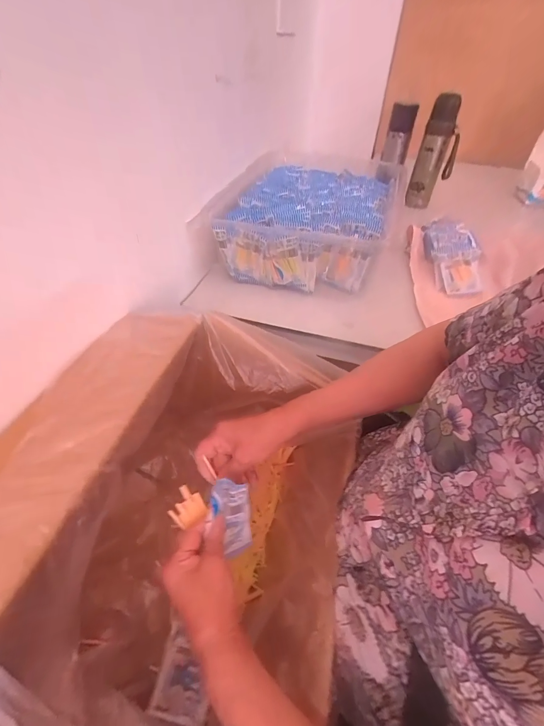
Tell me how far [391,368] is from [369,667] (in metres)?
0.271

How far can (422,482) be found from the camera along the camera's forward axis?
0.844 feet

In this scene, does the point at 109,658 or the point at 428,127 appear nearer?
the point at 109,658

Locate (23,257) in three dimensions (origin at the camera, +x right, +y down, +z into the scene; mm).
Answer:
(-389, -165, 507)

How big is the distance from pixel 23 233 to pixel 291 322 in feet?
1.439

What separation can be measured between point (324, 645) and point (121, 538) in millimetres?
315

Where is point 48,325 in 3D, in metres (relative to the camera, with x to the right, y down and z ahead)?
(-0.422, -0.070, 0.611)

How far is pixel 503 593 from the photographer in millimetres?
172

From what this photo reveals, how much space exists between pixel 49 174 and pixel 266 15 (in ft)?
1.943

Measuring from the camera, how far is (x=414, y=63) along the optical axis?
116.3 cm

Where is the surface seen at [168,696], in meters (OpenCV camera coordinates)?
(-0.123, 0.399, 0.387)

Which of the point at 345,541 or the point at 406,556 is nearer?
the point at 406,556

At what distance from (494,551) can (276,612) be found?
0.247 meters

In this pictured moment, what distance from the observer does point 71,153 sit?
16.40 inches

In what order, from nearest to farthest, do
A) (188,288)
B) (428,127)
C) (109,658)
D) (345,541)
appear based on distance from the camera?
(345,541) → (109,658) → (188,288) → (428,127)

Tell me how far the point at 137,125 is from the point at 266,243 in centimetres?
24.4

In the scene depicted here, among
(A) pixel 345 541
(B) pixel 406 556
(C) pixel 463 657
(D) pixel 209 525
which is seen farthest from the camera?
(D) pixel 209 525

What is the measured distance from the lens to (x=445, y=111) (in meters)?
0.779

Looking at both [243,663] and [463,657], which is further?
[243,663]

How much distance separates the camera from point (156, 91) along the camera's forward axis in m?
0.360

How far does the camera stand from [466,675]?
173 mm

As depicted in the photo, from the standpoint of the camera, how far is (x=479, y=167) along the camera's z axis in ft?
3.076

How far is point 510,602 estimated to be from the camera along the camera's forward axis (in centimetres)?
16.9
